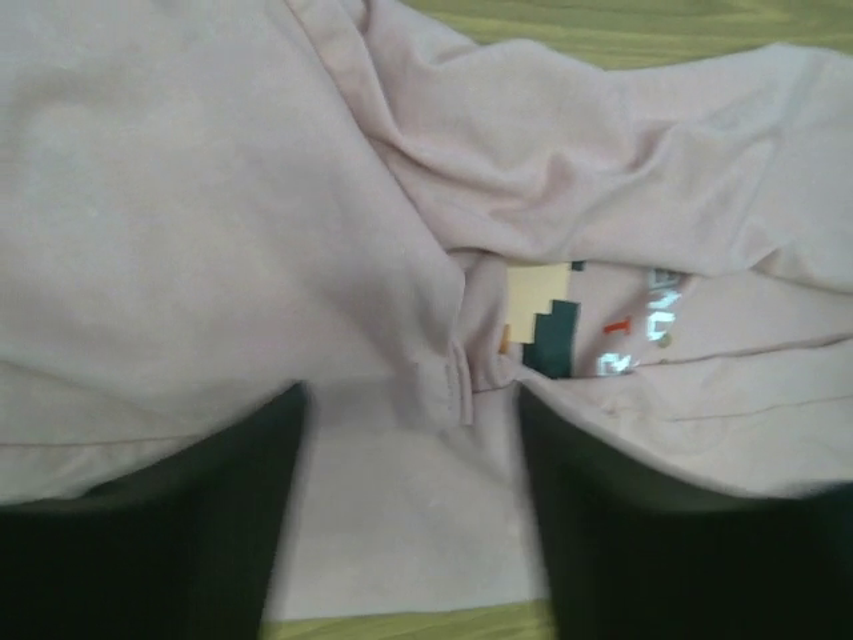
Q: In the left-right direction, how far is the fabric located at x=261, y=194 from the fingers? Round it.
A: left by 5 centimetres
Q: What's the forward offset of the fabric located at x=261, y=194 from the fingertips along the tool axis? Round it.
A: roughly 8 centimetres
